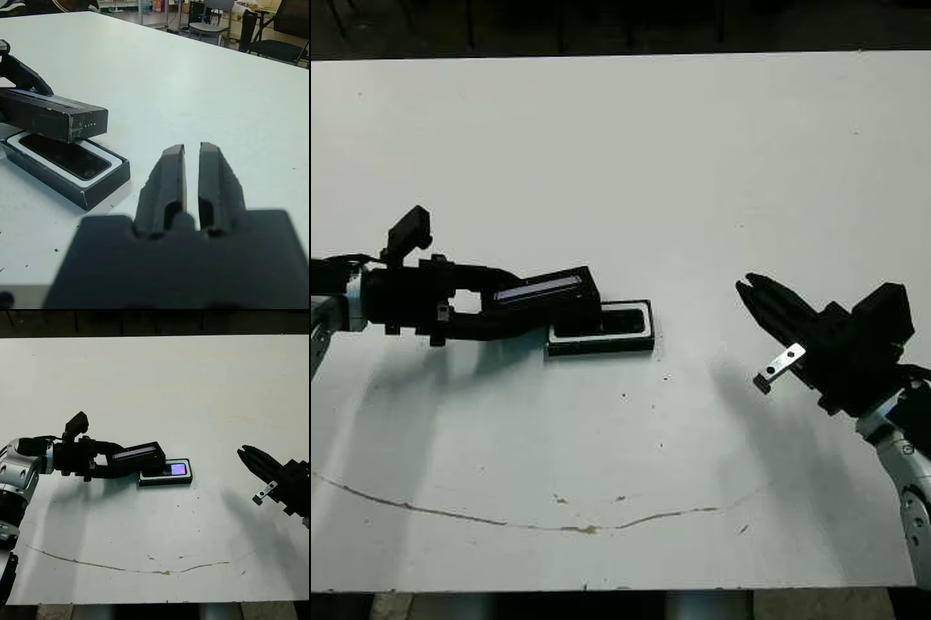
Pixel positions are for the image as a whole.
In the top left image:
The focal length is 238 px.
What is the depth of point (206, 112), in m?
0.341
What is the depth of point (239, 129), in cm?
31.3
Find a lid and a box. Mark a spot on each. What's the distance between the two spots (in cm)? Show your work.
Lid: pixel (46, 112), depth ~ 19.8 cm
Box: pixel (79, 180), depth ~ 17.6 cm
Difference in the image plane ~ 6.6 cm
Depth difference = 19.8 - 17.6 = 2.2 cm
Total distance = sqrt(difference in the image plane**2 + depth difference**2) = sqrt(6.6**2 + 2.2**2) = 7.0 cm
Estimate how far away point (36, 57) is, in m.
0.445
